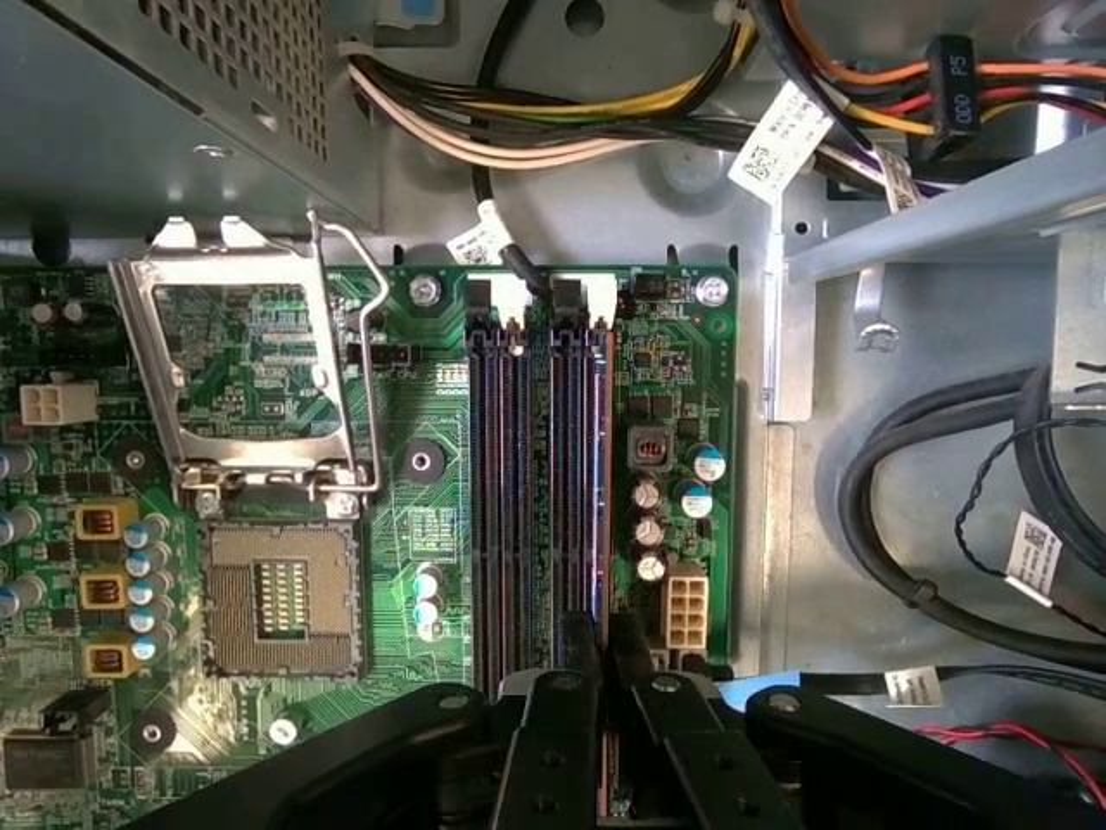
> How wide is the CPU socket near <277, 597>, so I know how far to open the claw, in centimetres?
4.1 cm
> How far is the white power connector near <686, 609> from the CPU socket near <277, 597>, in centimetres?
10.7 cm
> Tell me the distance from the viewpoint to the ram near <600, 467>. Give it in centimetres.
15.9 cm
